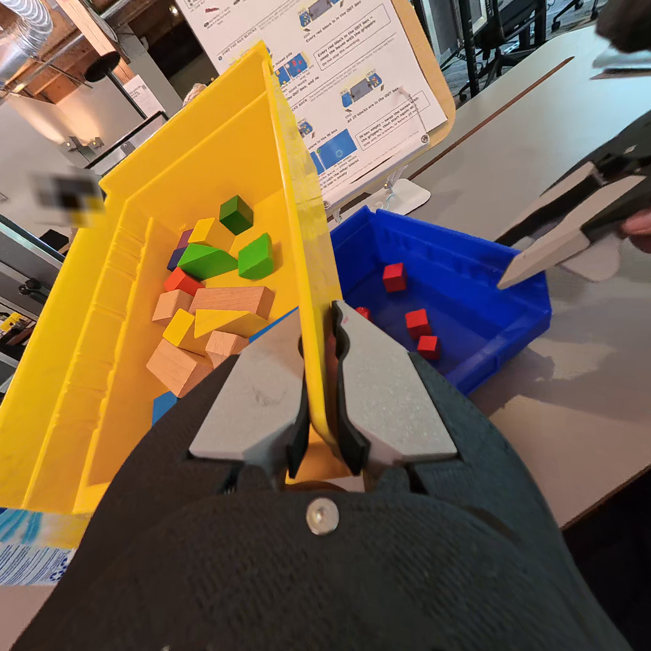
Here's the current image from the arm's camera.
Find the distance between the point at (x=377, y=258) and the point at (x=77, y=23).
A: 5157 mm B: 20506 mm C: 2586 mm D: 10283 mm
A: 5157 mm
Which has the lower depth value, the point at (x=459, y=288) or the point at (x=377, y=258)?
A: the point at (x=377, y=258) B: the point at (x=459, y=288)
B: the point at (x=459, y=288)
Looking at this photo, what's the depth of the point at (x=197, y=283)?
A: 275 mm B: 574 mm
A: 275 mm
